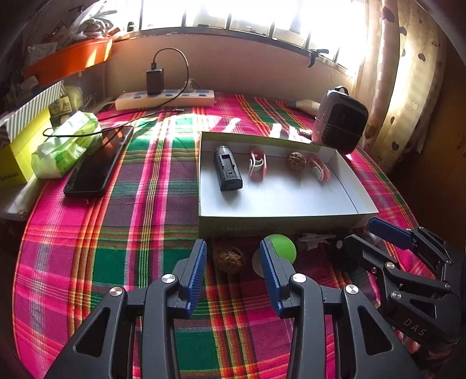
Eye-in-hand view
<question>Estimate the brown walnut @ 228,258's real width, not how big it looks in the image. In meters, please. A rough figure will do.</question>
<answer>Approx. 0.03 meters.</answer>
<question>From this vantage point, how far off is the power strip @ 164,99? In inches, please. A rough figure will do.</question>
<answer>Approx. 14 inches.</answer>
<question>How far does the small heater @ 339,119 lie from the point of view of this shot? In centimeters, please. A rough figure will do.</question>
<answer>Approx. 28 centimeters.</answer>
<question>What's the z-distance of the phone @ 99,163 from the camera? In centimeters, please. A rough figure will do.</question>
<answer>Approx. 20 centimeters.</answer>
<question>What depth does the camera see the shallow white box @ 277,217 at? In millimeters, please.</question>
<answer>Approx. 156 millimeters.</answer>
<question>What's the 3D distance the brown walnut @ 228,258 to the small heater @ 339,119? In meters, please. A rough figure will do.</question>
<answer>Approx. 0.33 meters.</answer>
